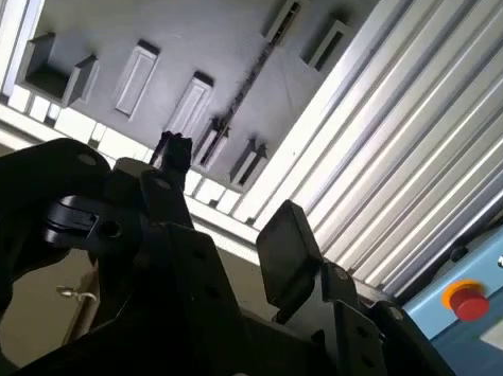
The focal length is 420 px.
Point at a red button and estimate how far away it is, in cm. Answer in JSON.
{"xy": [468, 300], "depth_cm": 36.3}
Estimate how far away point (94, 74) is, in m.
0.323
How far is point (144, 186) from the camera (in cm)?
11.0
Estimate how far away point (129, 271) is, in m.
0.099
